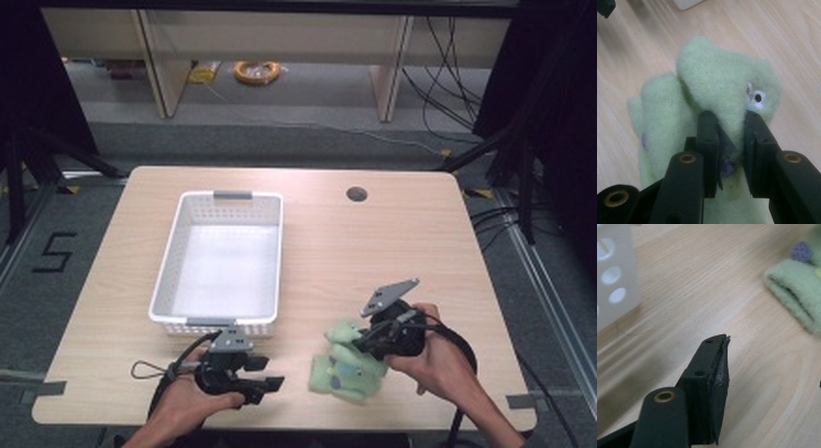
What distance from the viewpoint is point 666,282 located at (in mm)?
165

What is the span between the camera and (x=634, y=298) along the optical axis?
14.4cm

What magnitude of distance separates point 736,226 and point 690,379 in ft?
0.54

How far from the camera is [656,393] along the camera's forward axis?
7.2cm

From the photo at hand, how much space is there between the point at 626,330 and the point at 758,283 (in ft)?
0.30

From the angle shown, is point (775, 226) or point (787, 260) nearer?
point (787, 260)

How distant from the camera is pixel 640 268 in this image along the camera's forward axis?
0.17 metres

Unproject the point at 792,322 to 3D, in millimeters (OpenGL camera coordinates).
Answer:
(57, 9, -161)

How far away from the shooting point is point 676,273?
0.17 metres

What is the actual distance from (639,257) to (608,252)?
6.9 cm

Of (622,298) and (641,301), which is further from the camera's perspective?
(641,301)

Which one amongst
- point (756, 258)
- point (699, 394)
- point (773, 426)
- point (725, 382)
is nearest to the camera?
point (699, 394)

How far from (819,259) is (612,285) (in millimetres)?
132

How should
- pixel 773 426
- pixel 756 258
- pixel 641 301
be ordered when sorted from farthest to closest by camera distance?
pixel 756 258 → pixel 641 301 → pixel 773 426

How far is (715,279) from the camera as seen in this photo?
0.17 m

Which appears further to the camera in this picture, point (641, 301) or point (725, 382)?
point (641, 301)

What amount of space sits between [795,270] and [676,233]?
9.1cm

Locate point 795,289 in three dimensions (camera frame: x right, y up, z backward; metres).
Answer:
(0.057, 0.030, -0.153)

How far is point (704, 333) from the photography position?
0.492 feet

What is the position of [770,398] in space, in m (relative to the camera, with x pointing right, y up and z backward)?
(0.035, -0.036, -0.135)

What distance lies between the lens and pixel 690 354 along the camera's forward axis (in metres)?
0.14

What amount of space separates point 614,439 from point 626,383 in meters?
0.07

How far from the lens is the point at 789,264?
6.43 inches
